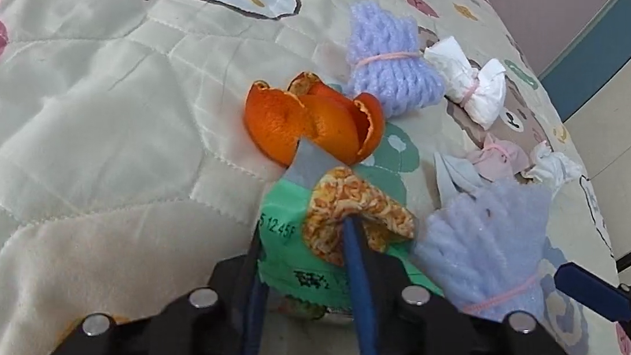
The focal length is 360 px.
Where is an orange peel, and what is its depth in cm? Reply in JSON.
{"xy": [342, 126], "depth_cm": 15.5}
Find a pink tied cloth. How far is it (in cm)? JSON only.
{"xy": [500, 160], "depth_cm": 22.0}
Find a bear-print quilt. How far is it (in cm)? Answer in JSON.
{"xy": [53, 61], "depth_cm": 12.3}
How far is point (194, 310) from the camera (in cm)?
7.1
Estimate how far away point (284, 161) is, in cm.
15.2
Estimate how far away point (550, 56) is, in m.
1.496
